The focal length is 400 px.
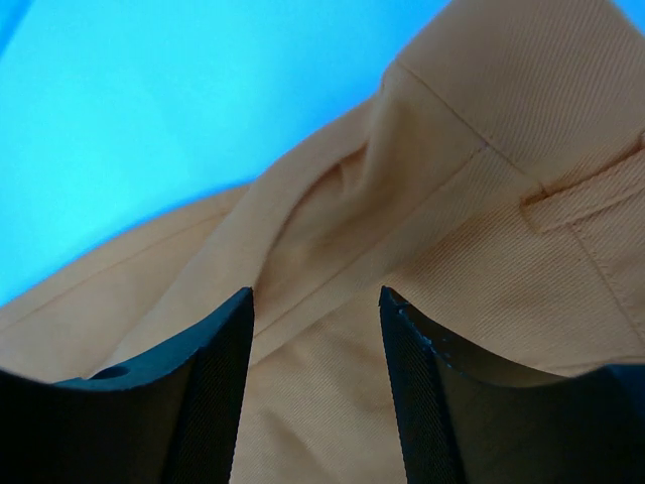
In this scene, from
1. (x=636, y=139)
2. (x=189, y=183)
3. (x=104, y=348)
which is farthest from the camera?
(x=104, y=348)

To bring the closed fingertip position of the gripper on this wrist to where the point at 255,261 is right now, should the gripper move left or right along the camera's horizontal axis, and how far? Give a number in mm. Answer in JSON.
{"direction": "left", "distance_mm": 29}

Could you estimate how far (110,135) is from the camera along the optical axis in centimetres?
26.0

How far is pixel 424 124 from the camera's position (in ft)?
0.492

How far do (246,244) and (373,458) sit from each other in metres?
0.117

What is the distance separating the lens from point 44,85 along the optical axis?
0.924ft

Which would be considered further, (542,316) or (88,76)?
(88,76)

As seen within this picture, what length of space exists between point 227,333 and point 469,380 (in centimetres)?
6.5

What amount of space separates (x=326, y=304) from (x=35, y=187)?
0.893ft

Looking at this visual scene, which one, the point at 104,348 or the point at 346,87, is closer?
the point at 346,87

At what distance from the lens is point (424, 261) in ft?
0.532

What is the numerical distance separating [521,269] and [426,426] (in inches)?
3.26

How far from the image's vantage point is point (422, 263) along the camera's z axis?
163 millimetres

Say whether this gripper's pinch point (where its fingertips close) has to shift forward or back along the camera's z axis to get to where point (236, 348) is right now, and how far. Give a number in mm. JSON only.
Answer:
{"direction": "back", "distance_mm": 32}

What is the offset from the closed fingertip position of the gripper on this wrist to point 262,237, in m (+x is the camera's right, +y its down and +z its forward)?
(-0.025, -0.023, 0.033)

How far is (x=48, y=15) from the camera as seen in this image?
0.872 ft

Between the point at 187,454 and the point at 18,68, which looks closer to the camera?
the point at 187,454

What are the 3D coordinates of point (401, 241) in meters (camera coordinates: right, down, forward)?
(0.033, -0.001, 0.163)

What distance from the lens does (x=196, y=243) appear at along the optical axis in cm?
22.6

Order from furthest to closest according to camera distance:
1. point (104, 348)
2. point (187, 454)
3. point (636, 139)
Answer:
point (104, 348), point (636, 139), point (187, 454)

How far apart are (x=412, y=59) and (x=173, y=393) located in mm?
136

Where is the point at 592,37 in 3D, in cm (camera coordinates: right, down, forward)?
(8.7, -6.5, 12.4)

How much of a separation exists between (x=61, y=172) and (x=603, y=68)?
32.9cm

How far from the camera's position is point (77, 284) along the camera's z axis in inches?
11.34

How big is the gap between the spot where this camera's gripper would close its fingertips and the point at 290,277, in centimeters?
4.0

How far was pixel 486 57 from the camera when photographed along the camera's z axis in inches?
5.42

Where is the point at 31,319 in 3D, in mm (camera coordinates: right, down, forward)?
(-241, 64, 325)
